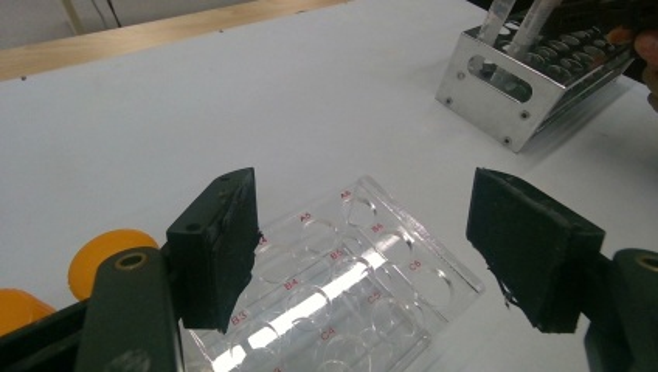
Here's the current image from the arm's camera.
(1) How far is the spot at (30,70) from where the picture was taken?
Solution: 350 mm
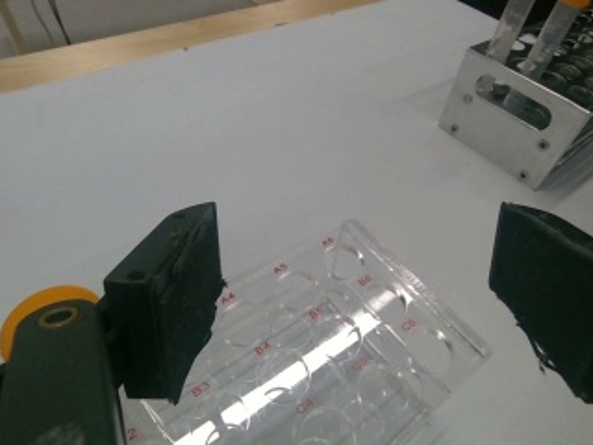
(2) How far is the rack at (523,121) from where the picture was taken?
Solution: 294 mm
